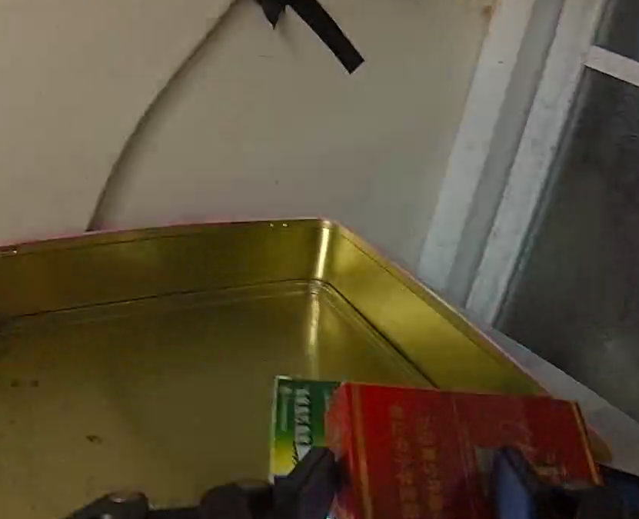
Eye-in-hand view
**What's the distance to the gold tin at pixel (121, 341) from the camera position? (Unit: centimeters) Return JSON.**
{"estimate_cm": 37.1}

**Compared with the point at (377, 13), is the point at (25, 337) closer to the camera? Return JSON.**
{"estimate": true}

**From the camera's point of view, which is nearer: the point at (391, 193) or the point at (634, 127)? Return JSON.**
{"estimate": "point at (634, 127)"}

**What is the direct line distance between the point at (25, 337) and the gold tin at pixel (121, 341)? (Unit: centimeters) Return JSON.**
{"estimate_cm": 7.0}

